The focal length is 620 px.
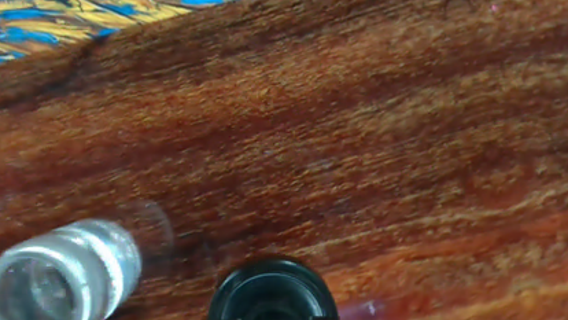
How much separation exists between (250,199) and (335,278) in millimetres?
79

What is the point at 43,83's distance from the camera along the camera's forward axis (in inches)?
16.38

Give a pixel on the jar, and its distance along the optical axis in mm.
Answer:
[54,289], 387 mm

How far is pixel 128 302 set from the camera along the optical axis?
0.422 meters

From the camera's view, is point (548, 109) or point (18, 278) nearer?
point (18, 278)

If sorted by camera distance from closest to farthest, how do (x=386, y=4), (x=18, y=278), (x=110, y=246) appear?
1. (x=18, y=278)
2. (x=110, y=246)
3. (x=386, y=4)

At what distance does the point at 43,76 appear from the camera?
41.6cm

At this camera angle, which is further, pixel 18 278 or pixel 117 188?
pixel 117 188

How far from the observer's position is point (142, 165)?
0.418 metres

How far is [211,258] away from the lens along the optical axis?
0.420 metres

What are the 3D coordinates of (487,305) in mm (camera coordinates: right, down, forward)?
(138, 98, 419)

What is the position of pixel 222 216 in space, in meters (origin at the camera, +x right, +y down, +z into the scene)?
(-0.041, 0.038, 0.419)

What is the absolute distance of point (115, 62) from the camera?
41.4 cm

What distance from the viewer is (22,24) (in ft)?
1.356

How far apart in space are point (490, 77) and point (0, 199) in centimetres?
33.9

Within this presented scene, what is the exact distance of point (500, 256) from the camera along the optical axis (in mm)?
418

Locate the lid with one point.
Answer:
(273, 302)

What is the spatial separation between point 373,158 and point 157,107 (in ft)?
0.491

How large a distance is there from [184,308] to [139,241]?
0.182ft
